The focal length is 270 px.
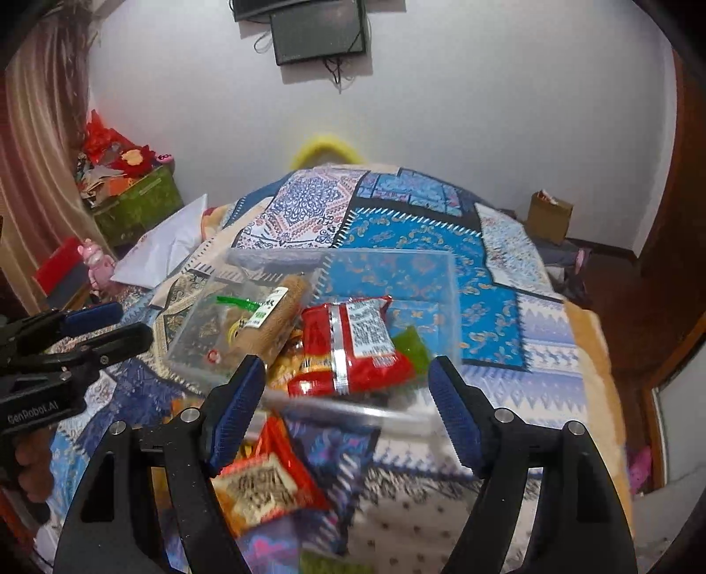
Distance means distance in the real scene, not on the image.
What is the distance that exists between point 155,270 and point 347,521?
0.852 m

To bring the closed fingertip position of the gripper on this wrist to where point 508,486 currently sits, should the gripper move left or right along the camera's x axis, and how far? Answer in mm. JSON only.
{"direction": "right", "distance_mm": 38}

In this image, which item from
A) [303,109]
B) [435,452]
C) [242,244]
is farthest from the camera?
[303,109]

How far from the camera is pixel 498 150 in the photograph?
3.294ft

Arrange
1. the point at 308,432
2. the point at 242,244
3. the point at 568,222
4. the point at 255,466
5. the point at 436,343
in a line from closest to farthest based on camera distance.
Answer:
the point at 255,466 < the point at 308,432 < the point at 436,343 < the point at 242,244 < the point at 568,222

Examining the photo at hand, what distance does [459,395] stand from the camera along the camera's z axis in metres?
0.081

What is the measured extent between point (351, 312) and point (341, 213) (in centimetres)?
25.3

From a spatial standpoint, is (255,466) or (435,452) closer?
(255,466)

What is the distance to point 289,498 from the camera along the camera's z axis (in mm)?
151

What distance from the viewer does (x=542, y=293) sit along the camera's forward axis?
0.295 m

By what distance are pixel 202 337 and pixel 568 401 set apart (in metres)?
0.380

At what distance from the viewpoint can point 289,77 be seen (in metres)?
0.933

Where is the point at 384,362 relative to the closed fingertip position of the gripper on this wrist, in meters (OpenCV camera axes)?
(0.026, 0.012, 0.057)

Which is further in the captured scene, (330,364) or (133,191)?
(133,191)

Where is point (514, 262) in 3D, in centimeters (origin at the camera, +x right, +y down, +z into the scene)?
(26.5, -4.8, 36.5)

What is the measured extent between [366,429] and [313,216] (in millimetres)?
342

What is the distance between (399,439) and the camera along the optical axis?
202mm

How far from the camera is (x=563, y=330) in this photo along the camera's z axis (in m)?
0.253

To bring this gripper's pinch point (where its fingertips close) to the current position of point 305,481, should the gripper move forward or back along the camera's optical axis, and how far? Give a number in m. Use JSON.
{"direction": "forward", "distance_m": 0.028}

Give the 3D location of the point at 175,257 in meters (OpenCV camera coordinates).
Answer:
(-0.526, -0.110, 0.729)

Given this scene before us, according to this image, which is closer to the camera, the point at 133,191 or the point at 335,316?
the point at 335,316

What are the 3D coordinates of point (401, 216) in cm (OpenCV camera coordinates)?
(9.1, -12.3, 42.0)

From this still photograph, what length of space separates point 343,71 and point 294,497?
4.355ft

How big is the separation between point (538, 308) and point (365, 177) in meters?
0.388

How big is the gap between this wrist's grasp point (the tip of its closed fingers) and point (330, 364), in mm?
59

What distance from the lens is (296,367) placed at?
0.754ft

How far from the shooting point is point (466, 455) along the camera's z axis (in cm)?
6.6
